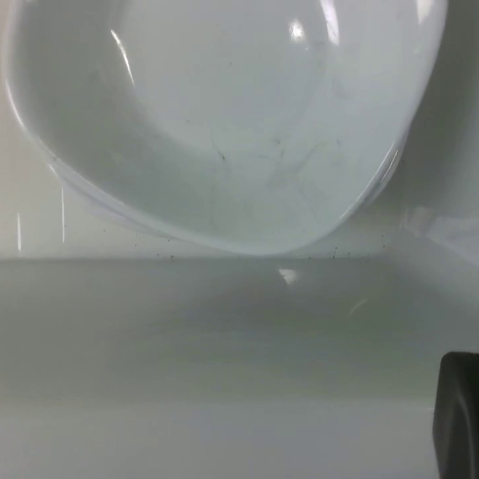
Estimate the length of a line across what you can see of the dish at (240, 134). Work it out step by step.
Physical size: about 11.4 cm
Edges: (20, 127), (409, 127)
Apparent size = 409 - 20 = 389 px
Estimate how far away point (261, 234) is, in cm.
19.4
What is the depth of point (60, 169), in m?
0.176
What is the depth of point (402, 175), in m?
0.287
